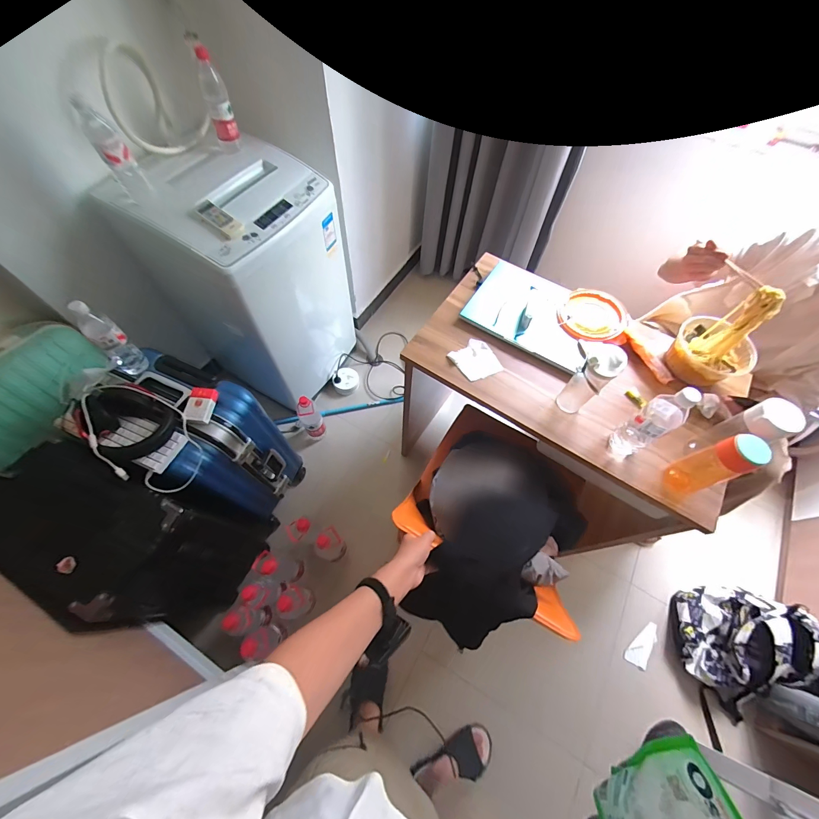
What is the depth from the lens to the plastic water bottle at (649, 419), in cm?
72.1
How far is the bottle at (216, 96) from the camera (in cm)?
98.7
